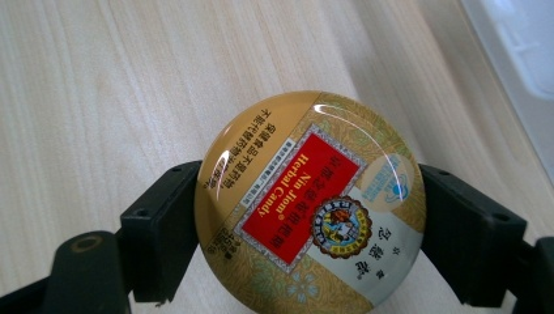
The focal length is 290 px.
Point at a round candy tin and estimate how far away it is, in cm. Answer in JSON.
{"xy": [310, 204], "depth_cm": 7.4}
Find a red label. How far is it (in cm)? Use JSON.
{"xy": [314, 179], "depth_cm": 7.4}
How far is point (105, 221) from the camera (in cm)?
12.3
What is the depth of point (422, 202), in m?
0.074
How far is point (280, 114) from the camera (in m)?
0.077
